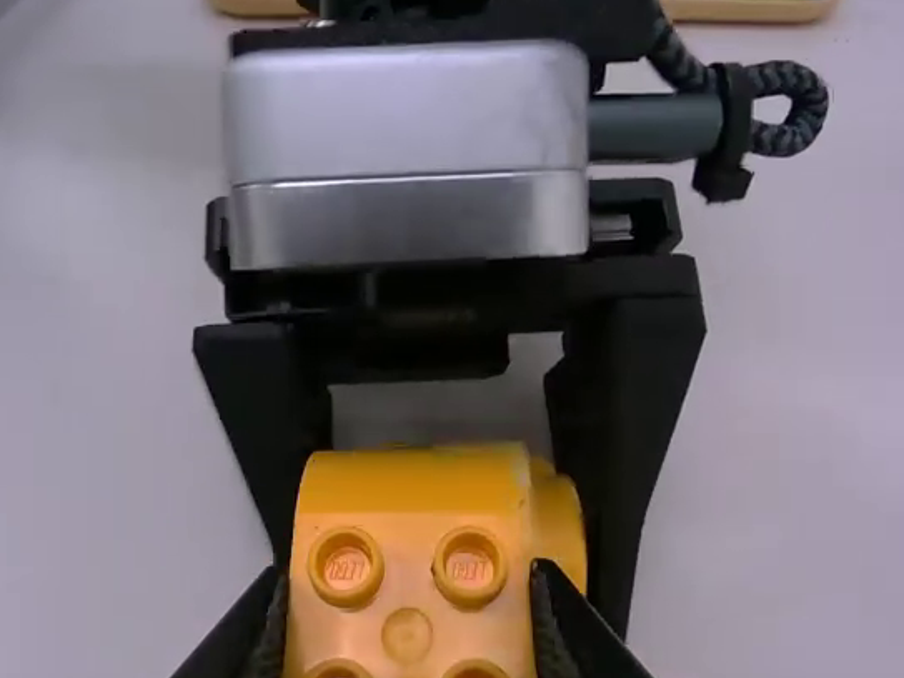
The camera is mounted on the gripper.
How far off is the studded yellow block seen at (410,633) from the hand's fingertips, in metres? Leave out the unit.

0.009

